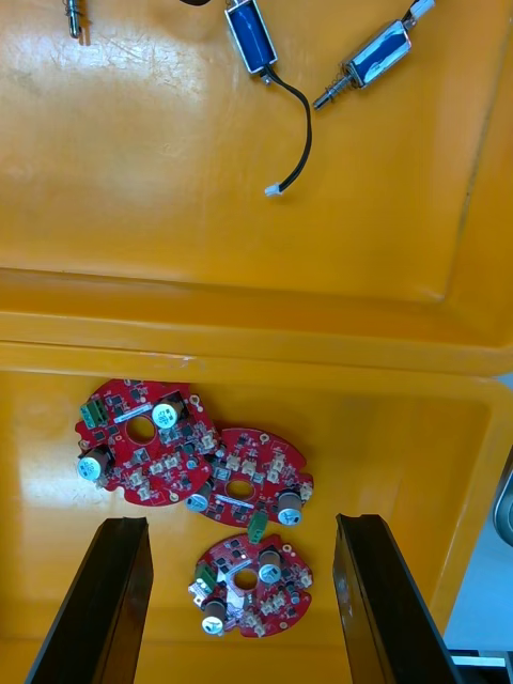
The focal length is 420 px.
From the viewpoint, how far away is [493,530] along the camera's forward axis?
12.64 inches

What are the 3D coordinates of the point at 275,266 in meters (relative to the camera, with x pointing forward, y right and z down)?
(0.252, 0.017, -0.039)

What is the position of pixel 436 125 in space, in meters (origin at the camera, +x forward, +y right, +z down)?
(0.230, 0.105, -0.114)

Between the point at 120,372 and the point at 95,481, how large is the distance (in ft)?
0.347

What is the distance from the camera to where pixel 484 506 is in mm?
231

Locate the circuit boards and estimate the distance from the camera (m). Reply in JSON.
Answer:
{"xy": [144, 439], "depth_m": 0.277}

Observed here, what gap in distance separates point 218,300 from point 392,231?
111mm

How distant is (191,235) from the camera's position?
245 millimetres

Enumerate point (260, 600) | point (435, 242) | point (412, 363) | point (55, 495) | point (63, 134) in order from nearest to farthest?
point (412, 363), point (63, 134), point (435, 242), point (55, 495), point (260, 600)

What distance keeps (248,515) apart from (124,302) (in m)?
0.182

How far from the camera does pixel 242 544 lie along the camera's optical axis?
0.313 meters

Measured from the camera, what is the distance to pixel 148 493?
273 mm

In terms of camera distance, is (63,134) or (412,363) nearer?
(412,363)

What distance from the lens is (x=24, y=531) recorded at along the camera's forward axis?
30.8 cm

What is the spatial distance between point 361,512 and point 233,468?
10.8cm

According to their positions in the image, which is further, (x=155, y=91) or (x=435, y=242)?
(x=435, y=242)

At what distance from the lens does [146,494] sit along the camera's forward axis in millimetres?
273

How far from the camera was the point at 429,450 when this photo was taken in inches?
10.53
